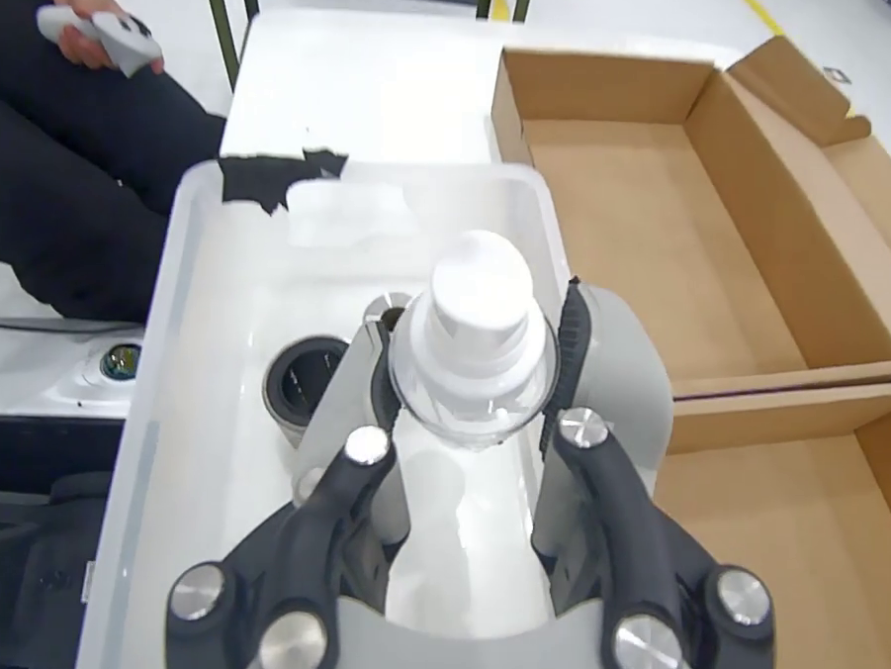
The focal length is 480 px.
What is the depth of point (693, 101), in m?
0.46
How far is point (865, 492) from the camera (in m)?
0.30
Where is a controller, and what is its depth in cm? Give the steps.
Location: (127, 40)
Edges: (43, 7), (157, 59)
Size in pixels = √((157 − 43)² + (59 − 7)²) = 125 px
Physical size ≈ 12.9 cm
Distance = focal length × physical size ÷ size in pixels = 480 × 12.9 ÷ 125 = 49.5 cm
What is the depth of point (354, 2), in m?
1.56
